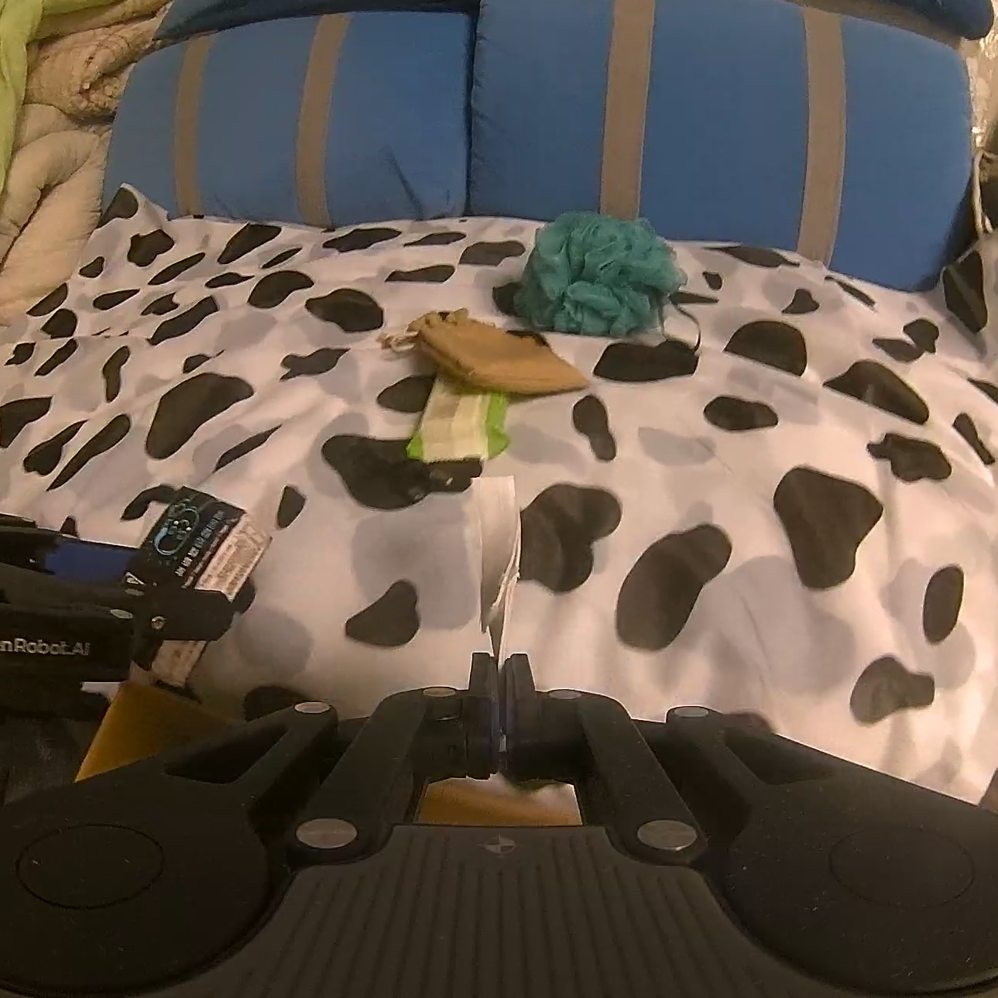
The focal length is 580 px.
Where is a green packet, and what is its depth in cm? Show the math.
Position in the image: (461, 430)
Edges: (420, 417), (507, 441)
Apparent span = sqrt((507 - 420)^2 + (441 - 417)^2) = 90 px
Physical span: about 5.7 cm
Distance from the camera = focal length * physical span / apparent span = 580 * 5.7 / 90 = 36.7 cm
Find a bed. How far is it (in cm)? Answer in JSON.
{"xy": [856, 426], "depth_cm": 34.5}
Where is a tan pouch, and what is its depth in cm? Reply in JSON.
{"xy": [500, 356], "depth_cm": 36.8}
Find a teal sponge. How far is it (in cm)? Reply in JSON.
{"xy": [597, 275], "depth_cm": 40.6}
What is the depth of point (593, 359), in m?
0.42
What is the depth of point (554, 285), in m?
0.41
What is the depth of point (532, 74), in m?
0.50
